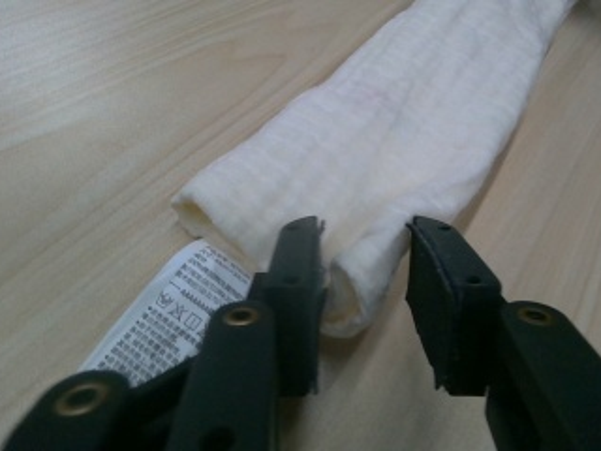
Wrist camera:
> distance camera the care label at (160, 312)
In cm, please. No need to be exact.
Its depth is about 12 cm.
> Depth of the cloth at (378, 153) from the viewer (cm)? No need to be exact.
14 cm from the camera.
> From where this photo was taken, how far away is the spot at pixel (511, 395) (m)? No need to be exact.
It's 0.06 m away.
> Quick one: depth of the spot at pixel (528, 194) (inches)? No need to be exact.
The camera is 6 in from the spot at pixel (528, 194).
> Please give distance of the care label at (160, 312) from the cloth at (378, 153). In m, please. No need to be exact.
roughly 0.09 m
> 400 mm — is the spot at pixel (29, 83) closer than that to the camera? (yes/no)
yes
